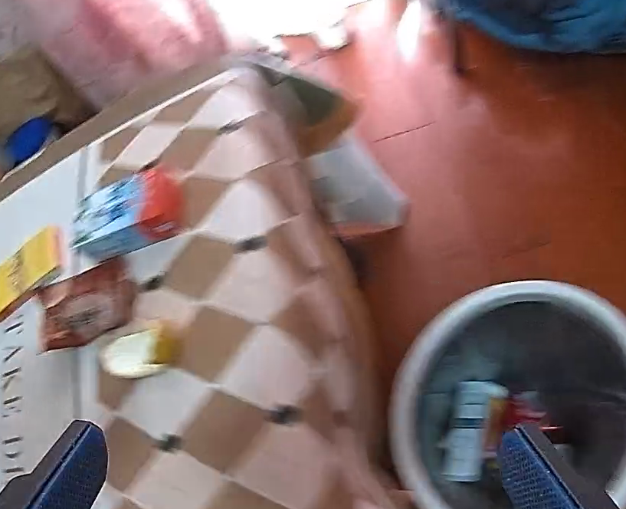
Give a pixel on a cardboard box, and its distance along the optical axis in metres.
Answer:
(19, 92), 1.016 metres

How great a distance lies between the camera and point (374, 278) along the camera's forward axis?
78.9cm

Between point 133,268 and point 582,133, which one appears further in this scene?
point 582,133

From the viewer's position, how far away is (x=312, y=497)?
25.0 centimetres

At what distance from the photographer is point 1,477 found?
0.32m

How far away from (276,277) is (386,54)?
2.833 ft

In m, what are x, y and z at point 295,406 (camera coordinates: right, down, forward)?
(-0.011, 0.092, 0.276)

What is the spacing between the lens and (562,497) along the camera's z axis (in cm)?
7.3

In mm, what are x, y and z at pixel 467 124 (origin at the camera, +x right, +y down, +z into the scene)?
(300, -255, 864)

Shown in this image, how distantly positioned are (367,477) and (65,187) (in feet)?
1.33

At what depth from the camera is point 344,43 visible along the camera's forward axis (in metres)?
1.07

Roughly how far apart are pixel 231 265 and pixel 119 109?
0.877 feet

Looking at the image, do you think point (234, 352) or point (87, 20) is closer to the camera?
point (234, 352)

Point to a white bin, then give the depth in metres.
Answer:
(525,299), 0.426 metres

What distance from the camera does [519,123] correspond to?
83.0 centimetres

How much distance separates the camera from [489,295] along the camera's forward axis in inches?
16.94

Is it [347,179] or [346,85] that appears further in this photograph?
[346,85]

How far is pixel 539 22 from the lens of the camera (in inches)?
29.88

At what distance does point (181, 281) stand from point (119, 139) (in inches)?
7.93
